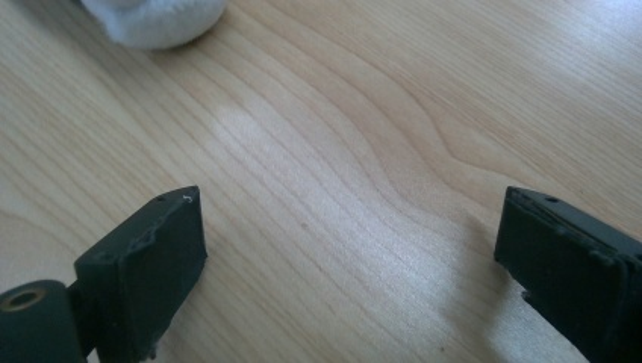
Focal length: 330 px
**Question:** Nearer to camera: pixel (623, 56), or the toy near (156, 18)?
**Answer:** The toy near (156, 18)

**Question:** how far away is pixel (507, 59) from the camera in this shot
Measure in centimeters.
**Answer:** 13.5 cm

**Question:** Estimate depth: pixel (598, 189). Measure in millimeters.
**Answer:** 112 mm

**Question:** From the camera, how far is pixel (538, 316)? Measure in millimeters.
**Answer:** 95 mm

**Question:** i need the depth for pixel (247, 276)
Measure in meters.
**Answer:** 0.100 m

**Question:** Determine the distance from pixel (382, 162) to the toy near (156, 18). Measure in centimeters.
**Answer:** 9.3 cm

